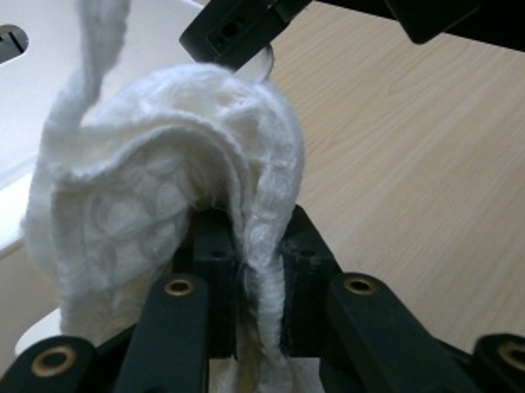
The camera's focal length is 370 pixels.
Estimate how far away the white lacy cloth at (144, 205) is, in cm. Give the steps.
Actual size: about 6.3 cm
Opposite edges: (26, 216), (296, 193)
Apparent size = sqrt((296 - 26)^2 + (216 - 193)^2) = 271 px
Depth = focal length * actual size / apparent size = 370 * 6.3 / 271 = 8.6 cm
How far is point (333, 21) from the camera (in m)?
0.432
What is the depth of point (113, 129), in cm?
8.2
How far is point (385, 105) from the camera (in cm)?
32.6
